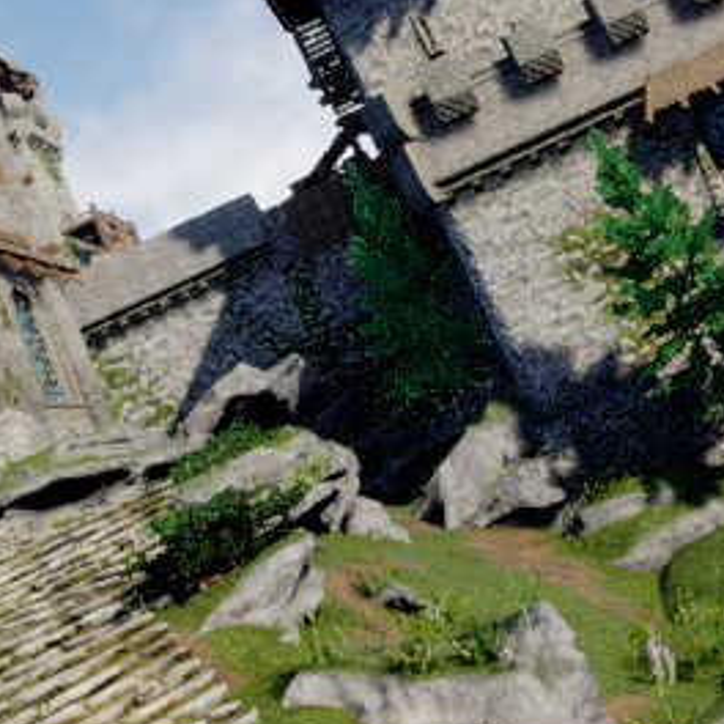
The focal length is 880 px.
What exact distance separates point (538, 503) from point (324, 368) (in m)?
18.3

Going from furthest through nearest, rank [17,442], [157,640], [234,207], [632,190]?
[234,207], [17,442], [632,190], [157,640]

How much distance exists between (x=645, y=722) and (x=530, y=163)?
18.5 meters

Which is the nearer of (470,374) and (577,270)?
(577,270)

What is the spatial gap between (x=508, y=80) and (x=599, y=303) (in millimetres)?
7647

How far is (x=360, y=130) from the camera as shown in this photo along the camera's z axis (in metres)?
43.0

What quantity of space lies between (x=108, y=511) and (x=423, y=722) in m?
8.31

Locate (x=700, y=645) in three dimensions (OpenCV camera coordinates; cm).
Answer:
(615, 505, 1583)

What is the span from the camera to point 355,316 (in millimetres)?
41268

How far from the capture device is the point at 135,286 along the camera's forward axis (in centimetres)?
4288

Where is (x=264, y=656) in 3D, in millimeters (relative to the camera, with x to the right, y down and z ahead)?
(-1096, 3625, 12175)

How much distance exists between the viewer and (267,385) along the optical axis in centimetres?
3082

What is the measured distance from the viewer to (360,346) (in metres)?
41.2

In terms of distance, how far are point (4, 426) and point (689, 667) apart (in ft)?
60.9

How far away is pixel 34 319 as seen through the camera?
30.2 metres

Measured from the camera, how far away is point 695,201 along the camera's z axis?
25.8m

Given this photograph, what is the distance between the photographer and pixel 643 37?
2590 cm

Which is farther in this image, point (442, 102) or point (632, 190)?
point (442, 102)

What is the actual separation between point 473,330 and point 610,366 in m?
10.8

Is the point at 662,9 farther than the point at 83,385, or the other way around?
the point at 83,385

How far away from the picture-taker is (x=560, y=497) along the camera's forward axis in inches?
971

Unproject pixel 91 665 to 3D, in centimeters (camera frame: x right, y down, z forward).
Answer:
(-309, 351, 1195)

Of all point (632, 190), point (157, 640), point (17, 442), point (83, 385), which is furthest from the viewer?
point (83, 385)
